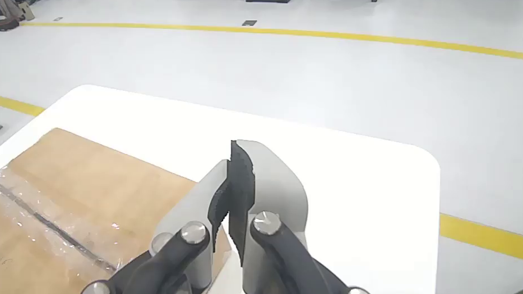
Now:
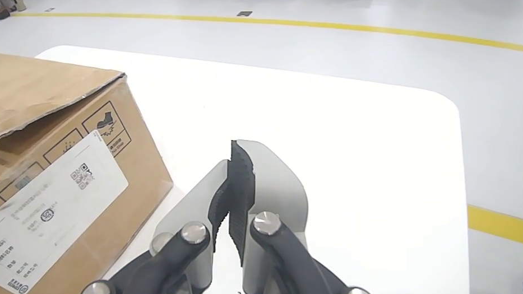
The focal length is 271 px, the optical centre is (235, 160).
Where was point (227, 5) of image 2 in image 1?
[231, 14]
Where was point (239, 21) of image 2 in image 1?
[244, 31]
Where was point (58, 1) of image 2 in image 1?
[65, 10]
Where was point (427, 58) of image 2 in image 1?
[428, 68]
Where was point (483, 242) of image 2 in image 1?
[477, 256]
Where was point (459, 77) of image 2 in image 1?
[460, 88]
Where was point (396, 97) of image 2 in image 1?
[387, 153]
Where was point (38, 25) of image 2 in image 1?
[48, 35]
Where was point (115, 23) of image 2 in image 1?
[123, 34]
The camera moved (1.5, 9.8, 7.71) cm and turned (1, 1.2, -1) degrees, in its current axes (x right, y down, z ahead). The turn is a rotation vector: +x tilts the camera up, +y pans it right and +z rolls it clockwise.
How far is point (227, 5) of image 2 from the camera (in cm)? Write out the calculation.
Same point in image 1: (231, 14)
Lens distortion: small
Corrected for the turn = (231, 14) rotated by (-1, -1.2, 1) degrees = (228, 20)
Disparity in y = 20 − 5 = 15 px
Pixels from centre = 20 − 160 = -140 px
Depth = (focal length × move down − pixels from centre × move ahead) / disparity = (271 × 9.8 − (-140) × 7.71) / 15 = (2655.8 − (-1079.4)) / 15 = 3735.2 / 15 = 249.0 cm
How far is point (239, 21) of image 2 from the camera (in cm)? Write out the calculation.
Same point in image 1: (244, 31)
Lens distortion: small
Corrected for the turn = (244, 31) rotated by (-1, -1.2, 1) degrees = (240, 37)
Disparity in y = 37 − 21 = 16 px
Pixels from centre = 37 − 160 = -123 px
Depth = (focal length × move down − pixels from centre × move ahead) / disparity = (271 × 9.8 − (-123) × 7.71) / 16 = (2655.8 − (-948.33)) / 16 = 3604.13 / 16 = 225.3 cm
